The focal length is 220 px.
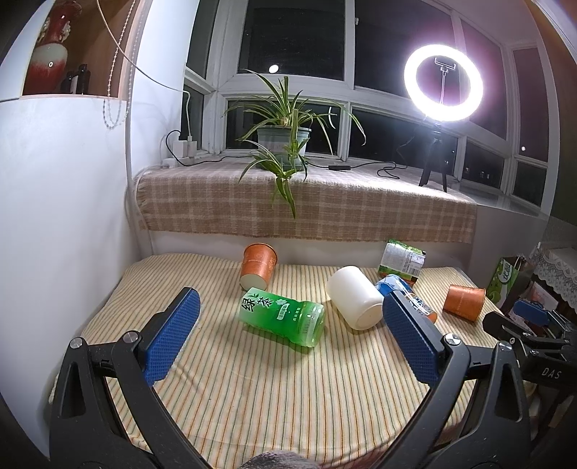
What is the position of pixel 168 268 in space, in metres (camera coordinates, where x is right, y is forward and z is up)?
(-0.271, 0.444, -0.090)

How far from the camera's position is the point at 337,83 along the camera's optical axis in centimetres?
101.0

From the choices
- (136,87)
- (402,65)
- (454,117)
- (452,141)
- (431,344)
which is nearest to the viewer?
(431,344)

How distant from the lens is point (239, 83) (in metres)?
0.993

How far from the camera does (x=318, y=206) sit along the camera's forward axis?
478mm

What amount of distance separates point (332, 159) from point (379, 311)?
1.021 metres

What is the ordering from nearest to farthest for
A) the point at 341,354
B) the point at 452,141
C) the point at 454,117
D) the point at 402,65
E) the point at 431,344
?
the point at 431,344 < the point at 341,354 < the point at 454,117 < the point at 402,65 < the point at 452,141

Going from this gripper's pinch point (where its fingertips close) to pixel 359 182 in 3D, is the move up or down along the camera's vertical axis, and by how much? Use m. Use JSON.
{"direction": "up", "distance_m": 0.144}

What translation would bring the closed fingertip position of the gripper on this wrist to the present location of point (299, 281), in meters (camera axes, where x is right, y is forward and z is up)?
(0.022, 0.324, -0.075)

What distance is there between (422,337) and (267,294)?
27.5cm

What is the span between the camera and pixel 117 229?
41.1 cm

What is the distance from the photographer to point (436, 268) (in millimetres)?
523

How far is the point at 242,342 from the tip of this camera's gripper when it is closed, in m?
0.223

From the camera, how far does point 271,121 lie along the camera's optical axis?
52.4cm

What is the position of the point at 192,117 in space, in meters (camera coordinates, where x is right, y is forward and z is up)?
(-0.487, 0.945, 0.563)

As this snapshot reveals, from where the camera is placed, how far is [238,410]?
191 mm

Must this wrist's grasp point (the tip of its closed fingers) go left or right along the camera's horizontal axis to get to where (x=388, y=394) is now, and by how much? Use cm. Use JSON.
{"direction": "right", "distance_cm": 13.2}

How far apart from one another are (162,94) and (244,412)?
766 millimetres

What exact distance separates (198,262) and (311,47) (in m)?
1.245

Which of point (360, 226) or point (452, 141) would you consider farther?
point (452, 141)

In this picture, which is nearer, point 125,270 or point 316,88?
point 125,270

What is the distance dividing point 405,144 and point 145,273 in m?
1.412

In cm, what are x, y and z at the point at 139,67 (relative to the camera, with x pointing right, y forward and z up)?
(-37.0, 34.4, 39.9)

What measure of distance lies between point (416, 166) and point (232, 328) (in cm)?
140.5

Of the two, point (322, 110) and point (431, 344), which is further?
point (322, 110)

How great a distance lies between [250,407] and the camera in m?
0.197

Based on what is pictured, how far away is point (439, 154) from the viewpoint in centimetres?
53.7
